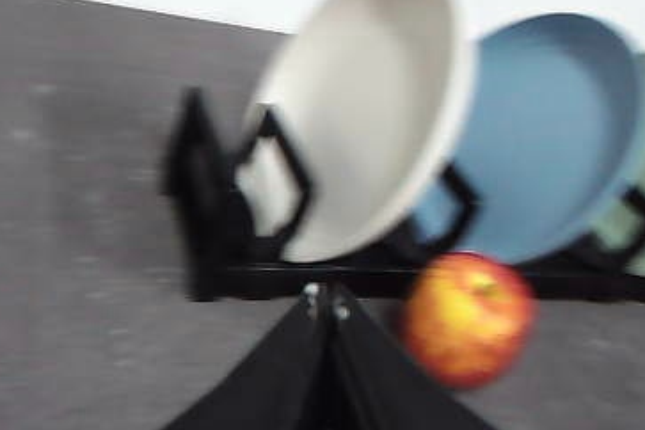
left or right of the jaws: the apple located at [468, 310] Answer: right
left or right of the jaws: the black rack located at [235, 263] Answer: left
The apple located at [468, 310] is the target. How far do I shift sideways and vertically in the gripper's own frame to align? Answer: right: 7.7 centimeters, down: 16.3 centimeters
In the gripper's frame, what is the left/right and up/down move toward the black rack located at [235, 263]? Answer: left: 5.3 centimeters, down: 15.7 centimeters
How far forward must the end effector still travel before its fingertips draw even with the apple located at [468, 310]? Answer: 26.5 centimeters
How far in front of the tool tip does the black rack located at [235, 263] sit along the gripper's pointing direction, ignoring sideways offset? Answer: 30.7 centimeters
